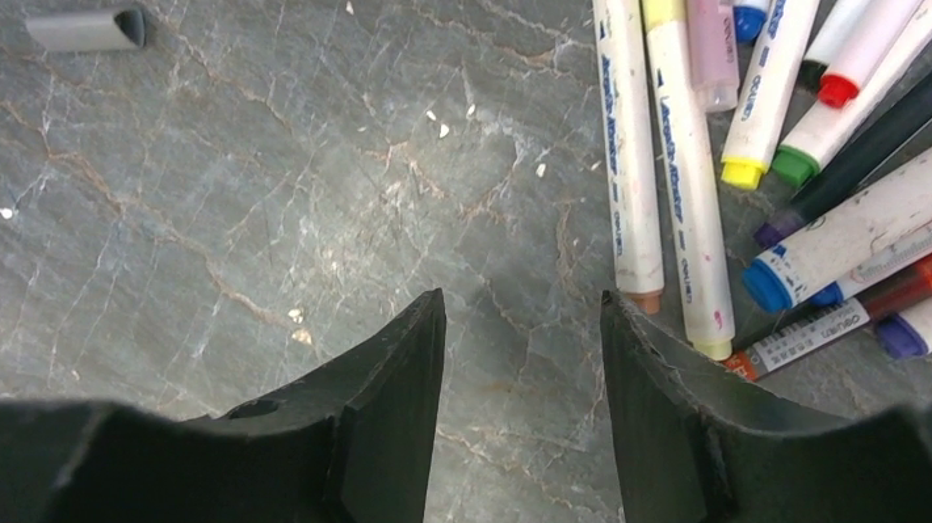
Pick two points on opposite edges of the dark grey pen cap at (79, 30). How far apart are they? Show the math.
Physical span ≈ 3.5 cm
Opposite edges: (31, 34), (144, 26)
Apparent span = √((144 − 31)² + (34 − 26)²) = 113 px
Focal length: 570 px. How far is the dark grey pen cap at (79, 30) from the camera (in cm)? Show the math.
Distance from the camera = focal length × physical span / apparent span = 570 × 3.5 / 113 = 17.7 cm
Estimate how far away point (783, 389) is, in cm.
16.3
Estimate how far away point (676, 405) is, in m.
0.08
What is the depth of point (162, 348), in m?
0.18
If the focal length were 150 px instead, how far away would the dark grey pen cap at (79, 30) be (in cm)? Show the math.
Distance from the camera = focal length × physical span / apparent span = 150 × 3.5 / 113 = 4.6 cm
